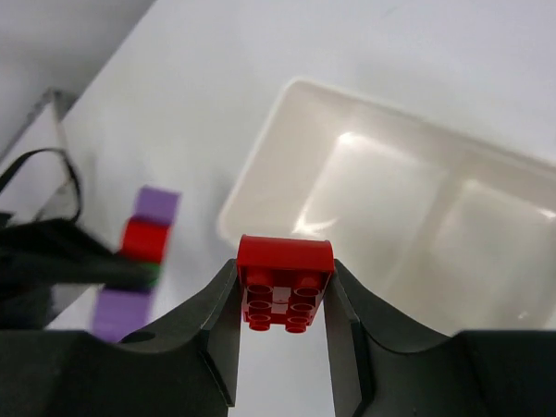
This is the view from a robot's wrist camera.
What's the camera depth reading for pixel (248, 345)? (Unit: m)

0.373 m.

What is the distance between the camera and pixel (125, 218)? (Unit: m)

0.527 m.

Depth reading at pixel (549, 322)? (Unit: m)

0.235 m.

Can you tell how much farther the camera is from pixel (140, 342) than from pixel (442, 368)? (Unit: m)

0.027 m.

Figure out whether pixel (295, 101) or pixel (174, 174) is nearer the camera.

Pixel (295, 101).

